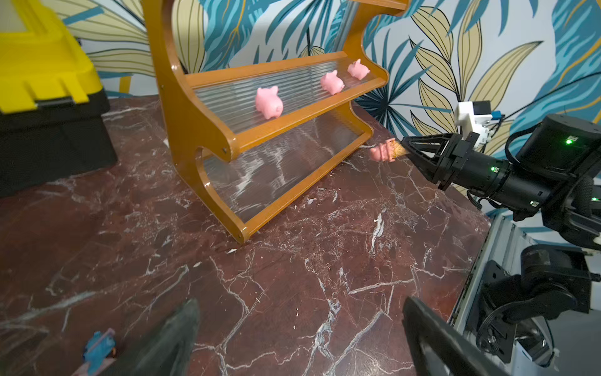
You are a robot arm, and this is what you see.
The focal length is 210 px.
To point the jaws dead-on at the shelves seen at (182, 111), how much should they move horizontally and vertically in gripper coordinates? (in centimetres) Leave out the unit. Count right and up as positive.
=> -14.6, 4.9
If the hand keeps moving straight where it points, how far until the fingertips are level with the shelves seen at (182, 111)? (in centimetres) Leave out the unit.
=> 21.0
